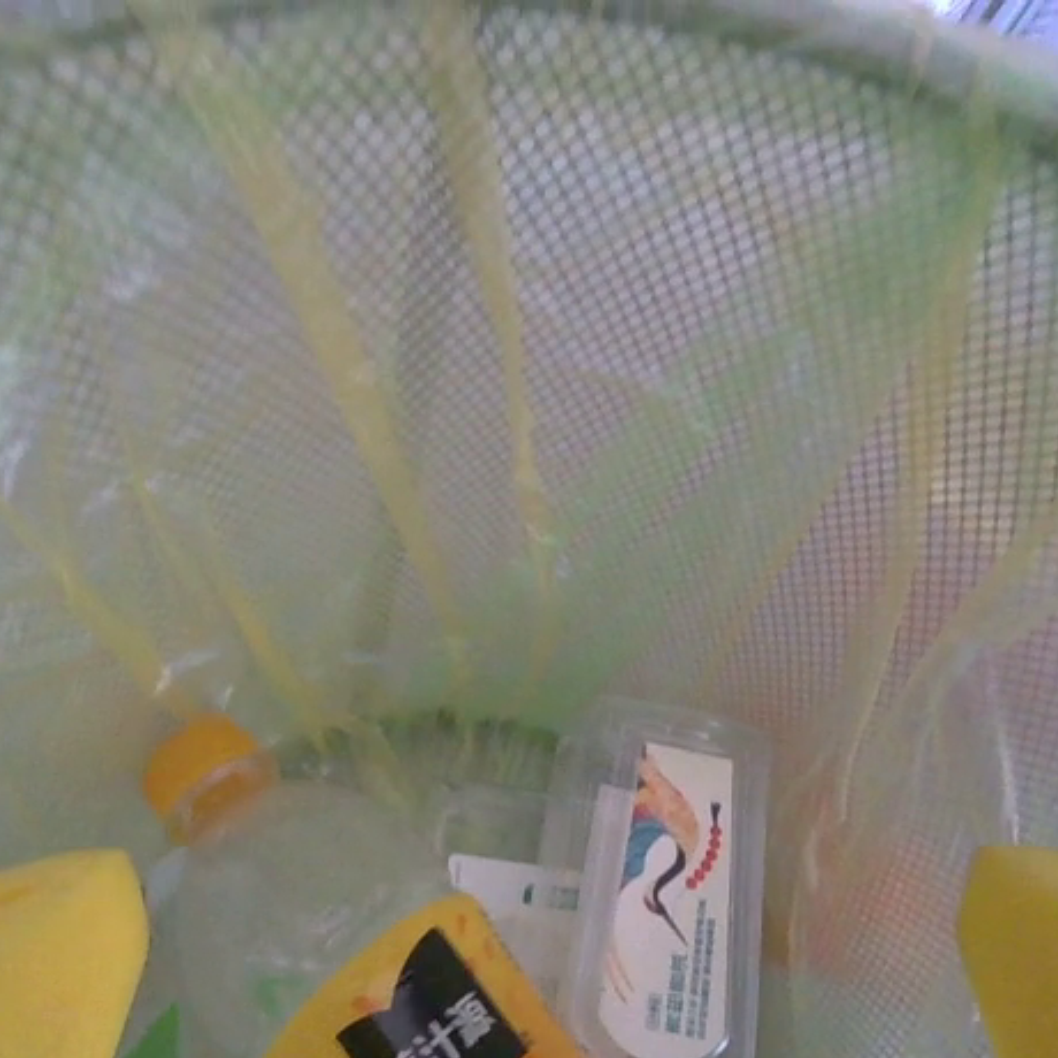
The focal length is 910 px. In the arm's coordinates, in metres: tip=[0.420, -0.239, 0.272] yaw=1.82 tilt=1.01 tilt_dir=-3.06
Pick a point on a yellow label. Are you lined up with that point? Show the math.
Yellow label: at (399, 1013)
Going straight down, the gripper lands at: (415, 995)
Offset right in the image ~ -0.003 m
Offset up in the image ~ -0.003 m
Image right, in the arm's axes = (cos(yaw), sin(yaw)) = (cos(1.82), sin(1.82)) = (-0.247, 0.969)
Image up, in the arm's axes = (-sin(yaw), cos(yaw)) = (-0.969, -0.247)
Move = offset right * image right + offset up * image up = -0.003 * (-0.247, 0.969) + (-0.003) * (-0.969, -0.247) = (0.004, -0.002) m
New position = tip + move = (0.420, -0.239) + (0.004, -0.002) = (0.424, -0.241) m
Distance to move = sqrt(0.004**2 + (-0.002)**2) = 0.004 m
Lined up (within 0.02 m)? 0.004 < 0.02, so yes
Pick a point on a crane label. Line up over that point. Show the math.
Crane label: at (665, 905)
Going straight down, the gripper lands at: (415, 995)
Offset right in the image ~ 0.062 m
Offset up in the image ~ 0.022 m
Image right, in the arm's axes = (cos(yaw), sin(yaw)) = (cos(1.82), sin(1.82)) = (-0.247, 0.969)
Image up, in the arm's axes = (-sin(yaw), cos(yaw)) = (-0.969, -0.247)
Move = offset right * image right + offset up * image up = 0.062 * (-0.247, 0.969) + 0.022 * (-0.969, -0.247) = (-0.037, 0.055) m
New position = tip + move = (0.420, -0.239) + (-0.037, 0.055) = (0.383, -0.184) m
Distance to move = sqrt((-0.037)**2 + 0.055**2) = 0.066 m
Already lined up (within 0.02 m)? 0.066 >= 0.02, so no
